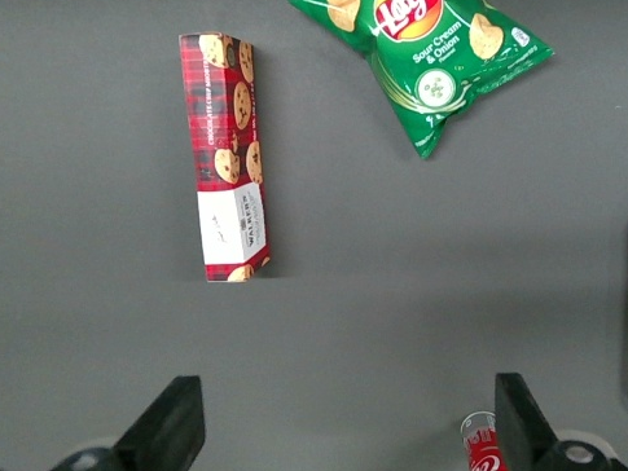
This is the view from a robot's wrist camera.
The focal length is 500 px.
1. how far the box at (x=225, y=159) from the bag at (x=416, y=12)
22.0 cm
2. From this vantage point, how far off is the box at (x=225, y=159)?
47.0 cm
